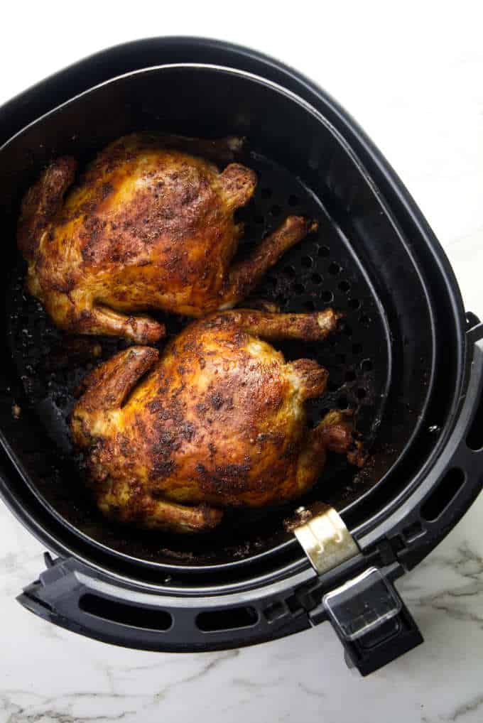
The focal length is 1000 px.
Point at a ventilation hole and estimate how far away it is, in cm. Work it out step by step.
Position in the image: (125, 613)
Endpoints: (79, 601), (171, 624)
Apparent size = √((171 − 79)² + (624 − 601)²) = 95 px
Real size ≈ 5.0 cm
Distance from the camera = focal length × real size / apparent size = 1000 × 5.0 / 95 = 52.6 cm
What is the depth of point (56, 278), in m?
0.588
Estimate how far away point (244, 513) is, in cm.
61.4
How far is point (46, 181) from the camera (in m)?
0.590
